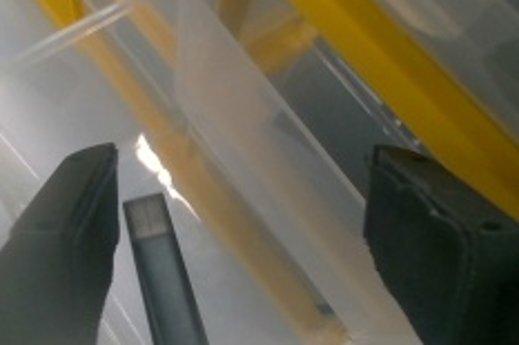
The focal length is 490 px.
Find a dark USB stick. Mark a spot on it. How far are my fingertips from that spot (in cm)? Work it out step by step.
Where the fingertips would meet: pixel (238, 176), depth ~ 11.2 cm
Dark USB stick: pixel (165, 283), depth ~ 16.7 cm
Forward = object depth - fingertip depth = 16.7 - 11.2 = 5.5 cm
Right of the fingertips ~ -2.0 cm
Down from the fingertips ~ 4.0 cm
Total distance = sqrt(forward**2 + right**2 + down**2) = sqrt(5.5**2 + (-2.0)**2 + 4.0**2) = 7.1 cm
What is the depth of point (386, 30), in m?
0.11
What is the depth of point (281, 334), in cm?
28.5
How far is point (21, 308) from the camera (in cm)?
6.5
